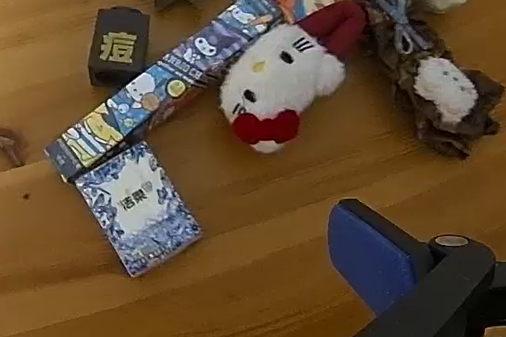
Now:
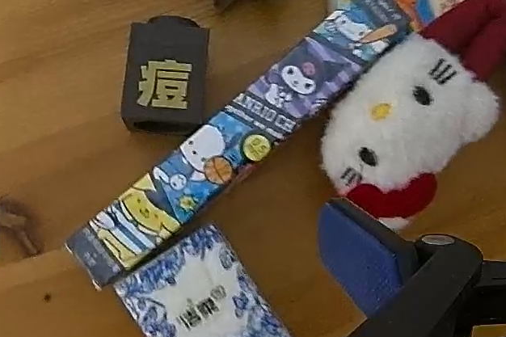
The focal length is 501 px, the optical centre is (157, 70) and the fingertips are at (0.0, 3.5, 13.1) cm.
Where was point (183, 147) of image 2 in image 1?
[128, 86]
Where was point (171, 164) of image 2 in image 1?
[119, 97]
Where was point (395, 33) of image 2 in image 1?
[272, 20]
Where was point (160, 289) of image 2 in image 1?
[107, 182]
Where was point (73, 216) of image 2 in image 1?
[50, 135]
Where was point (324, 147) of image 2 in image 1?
[222, 92]
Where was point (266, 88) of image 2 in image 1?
[184, 51]
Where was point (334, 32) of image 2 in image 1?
[230, 18]
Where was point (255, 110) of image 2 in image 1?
[176, 64]
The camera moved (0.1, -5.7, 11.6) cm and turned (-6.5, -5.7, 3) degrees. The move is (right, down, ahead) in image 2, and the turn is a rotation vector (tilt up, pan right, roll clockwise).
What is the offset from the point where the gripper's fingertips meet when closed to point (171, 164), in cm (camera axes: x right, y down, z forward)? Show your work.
Match in image 1: (119, 97)
Lens distortion: small
With the camera's turn undone = (119, 97) rotated by (6.5, 5.7, -3) degrees = (169, 41)
Shift in y = 41 - 164 = -123 px
Pixels from centre = 41 - 70 = -29 px
Depth = (focal length * move down - pixels from centre * move ahead) / shift = (501 * (-5.7) - (-29) * 11.6) / (-123) = (-2855.7 - (-336.4)) / (-123) = -2519.3 / (-123) = 20.5 cm
Right of the camera = (x - centre x) * depth / focal length = (171 - 157) * 20.5 / 501 = 0.6 cm
Down from the camera = (y - centre y) * depth / focal length = (164 - 70) * 20.5 / 501 = 3.8 cm
Offset = (right, down, depth) - fingertips = (0.6, 3.8, 20.5) - (0.0, 3.5, 13.1) = (0.6, 0.3, 7.4) cm
Between the fingers? no
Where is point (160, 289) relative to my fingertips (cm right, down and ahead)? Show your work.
Match in image 1: (107, 182)
Lens distortion: large, but it mostly cancels out here
With the camera's turn undone = (107, 182) rotated by (6.5, 5.7, -3) degrees = (162, 124)
Shift in y = 124 - 289 = -165 px
Pixels from centre = 124 - 70 = 54 px
Depth = (focal length * move down - pixels from centre * move ahead) / shift = (501 * (-5.7) - 54 * 11.6) / (-165) = (-2855.7 - 626.4) / (-165) = -3482.1 / (-165) = 21.1 cm
Right of the camera: about 0.1 cm
Down from the camera: about 10.0 cm
Offset = (right, down, depth) - fingertips = (0.1, 10.0, 21.1) - (0.0, 3.5, 13.1) = (0.1, 6.5, 8.0) cm
Between the fingers? no
